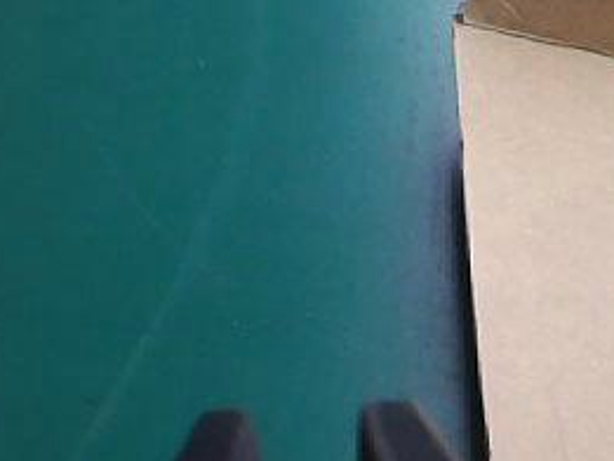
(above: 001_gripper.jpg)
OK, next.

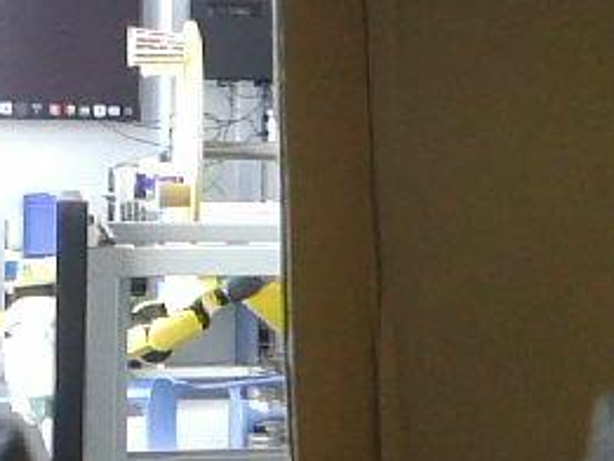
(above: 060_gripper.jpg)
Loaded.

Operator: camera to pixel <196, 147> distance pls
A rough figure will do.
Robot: Around 343 centimetres
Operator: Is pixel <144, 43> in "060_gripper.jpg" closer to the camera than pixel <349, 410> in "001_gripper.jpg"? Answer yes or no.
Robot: No
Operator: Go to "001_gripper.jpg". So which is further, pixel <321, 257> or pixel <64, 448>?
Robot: Pixel <321, 257>
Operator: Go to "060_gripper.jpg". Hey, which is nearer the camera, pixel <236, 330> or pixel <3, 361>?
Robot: Pixel <3, 361>
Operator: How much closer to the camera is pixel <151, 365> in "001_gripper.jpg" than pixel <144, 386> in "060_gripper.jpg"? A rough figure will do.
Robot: 445 centimetres
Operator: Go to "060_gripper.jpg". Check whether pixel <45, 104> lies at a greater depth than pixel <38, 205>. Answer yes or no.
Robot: Yes
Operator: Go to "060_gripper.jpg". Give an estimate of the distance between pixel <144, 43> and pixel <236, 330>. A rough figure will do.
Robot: Around 209 centimetres
